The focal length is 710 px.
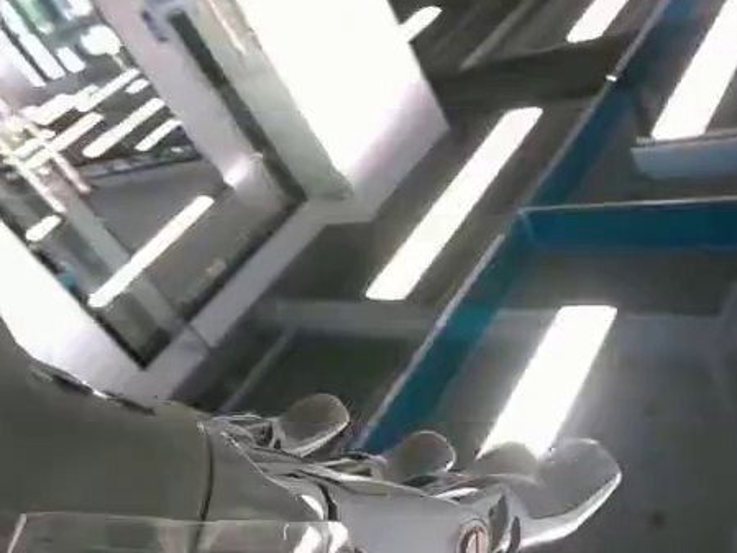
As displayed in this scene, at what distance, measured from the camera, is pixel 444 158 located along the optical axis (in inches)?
156.92

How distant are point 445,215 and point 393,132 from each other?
3.127 feet

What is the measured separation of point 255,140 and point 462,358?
204.4cm

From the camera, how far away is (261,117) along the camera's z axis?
3.764m

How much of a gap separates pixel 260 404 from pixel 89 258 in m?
1.008

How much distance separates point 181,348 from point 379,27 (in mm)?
1975

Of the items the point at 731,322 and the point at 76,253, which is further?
the point at 76,253

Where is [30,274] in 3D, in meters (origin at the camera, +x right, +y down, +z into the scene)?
(-1.369, -0.008, 3.026)

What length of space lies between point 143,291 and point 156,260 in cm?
32.8

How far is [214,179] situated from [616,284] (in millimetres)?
2383

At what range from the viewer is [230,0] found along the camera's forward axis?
329.1 cm

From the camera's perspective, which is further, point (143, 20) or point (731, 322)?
point (143, 20)

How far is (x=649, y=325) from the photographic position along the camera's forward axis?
2338 mm

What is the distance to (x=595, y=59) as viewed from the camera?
12.385ft

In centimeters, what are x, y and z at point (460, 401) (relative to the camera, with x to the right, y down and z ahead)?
(33.9, 45.3, 256.6)

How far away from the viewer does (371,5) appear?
12.383ft

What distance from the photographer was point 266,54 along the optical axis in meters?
3.391

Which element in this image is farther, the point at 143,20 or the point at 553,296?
the point at 143,20

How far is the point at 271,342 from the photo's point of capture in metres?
3.653

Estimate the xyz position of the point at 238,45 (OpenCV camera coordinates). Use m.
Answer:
(-0.613, -1.113, 3.464)

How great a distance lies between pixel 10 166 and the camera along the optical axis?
3079 mm
